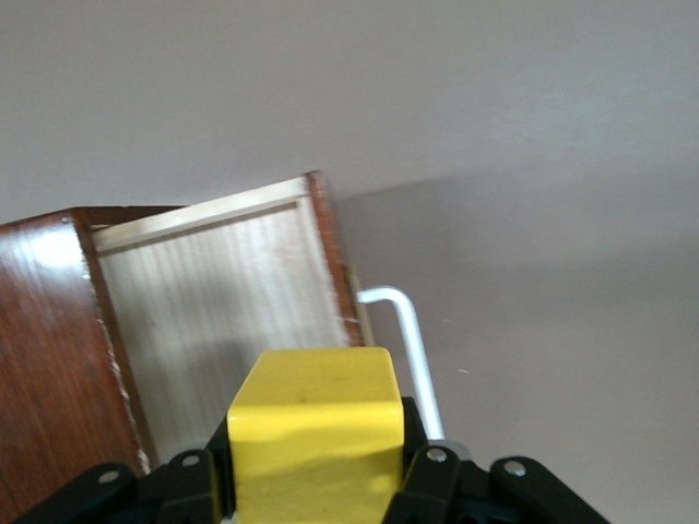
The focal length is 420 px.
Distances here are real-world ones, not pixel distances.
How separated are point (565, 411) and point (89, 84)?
0.58 metres

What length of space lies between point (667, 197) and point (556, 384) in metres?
0.20

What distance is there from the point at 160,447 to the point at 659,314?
45.7 cm

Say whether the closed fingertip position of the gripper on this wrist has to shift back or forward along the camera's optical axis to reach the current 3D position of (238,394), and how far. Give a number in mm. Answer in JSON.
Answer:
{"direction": "back", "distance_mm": 37}

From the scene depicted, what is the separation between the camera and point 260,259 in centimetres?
29.6

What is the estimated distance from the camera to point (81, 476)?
0.349 ft

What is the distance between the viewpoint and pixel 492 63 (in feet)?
1.26

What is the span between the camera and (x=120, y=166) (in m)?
0.42

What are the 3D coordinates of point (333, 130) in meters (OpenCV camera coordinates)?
(-0.018, -0.127, 0.403)

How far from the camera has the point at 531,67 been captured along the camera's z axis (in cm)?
38.1

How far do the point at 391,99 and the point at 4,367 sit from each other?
1.150ft

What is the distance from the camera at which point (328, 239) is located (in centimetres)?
23.9

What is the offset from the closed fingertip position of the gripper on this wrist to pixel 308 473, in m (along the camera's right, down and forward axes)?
(-0.002, 0.000, -0.045)

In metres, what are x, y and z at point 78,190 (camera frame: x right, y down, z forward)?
(-0.283, -0.076, 0.432)

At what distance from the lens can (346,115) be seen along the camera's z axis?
0.40 metres

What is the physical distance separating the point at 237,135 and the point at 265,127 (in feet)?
0.10

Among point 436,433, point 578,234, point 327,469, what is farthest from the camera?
point 578,234

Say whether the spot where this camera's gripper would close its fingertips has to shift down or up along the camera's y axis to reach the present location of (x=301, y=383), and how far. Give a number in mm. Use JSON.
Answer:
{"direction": "up", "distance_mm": 22}

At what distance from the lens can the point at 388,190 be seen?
1.336 feet

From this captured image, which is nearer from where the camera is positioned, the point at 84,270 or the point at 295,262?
the point at 84,270

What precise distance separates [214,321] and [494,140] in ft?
0.96

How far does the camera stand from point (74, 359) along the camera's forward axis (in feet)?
0.73

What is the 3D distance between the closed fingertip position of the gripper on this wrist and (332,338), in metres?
0.14

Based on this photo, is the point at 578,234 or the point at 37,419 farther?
the point at 578,234

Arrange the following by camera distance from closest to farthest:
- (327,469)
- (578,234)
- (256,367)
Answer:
(327,469) < (256,367) < (578,234)

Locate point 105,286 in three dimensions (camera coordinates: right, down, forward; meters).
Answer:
(-0.134, 0.012, 0.229)

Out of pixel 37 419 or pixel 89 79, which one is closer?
pixel 37 419
